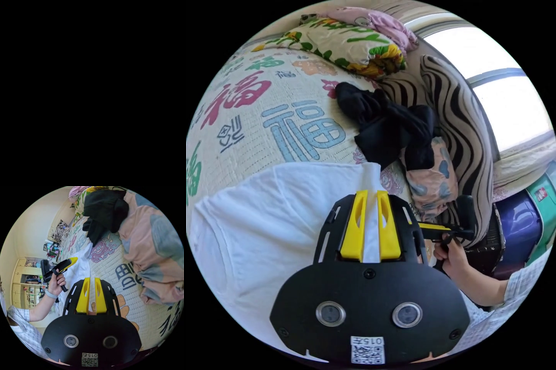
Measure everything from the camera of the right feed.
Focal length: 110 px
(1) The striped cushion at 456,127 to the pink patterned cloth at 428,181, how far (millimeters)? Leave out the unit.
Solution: 295
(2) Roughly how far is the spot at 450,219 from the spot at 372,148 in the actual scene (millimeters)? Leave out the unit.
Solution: 483
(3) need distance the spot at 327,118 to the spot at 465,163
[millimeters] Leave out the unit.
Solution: 531
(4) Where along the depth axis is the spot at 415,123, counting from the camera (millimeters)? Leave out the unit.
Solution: 262
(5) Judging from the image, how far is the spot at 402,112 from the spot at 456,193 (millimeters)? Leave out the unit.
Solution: 388
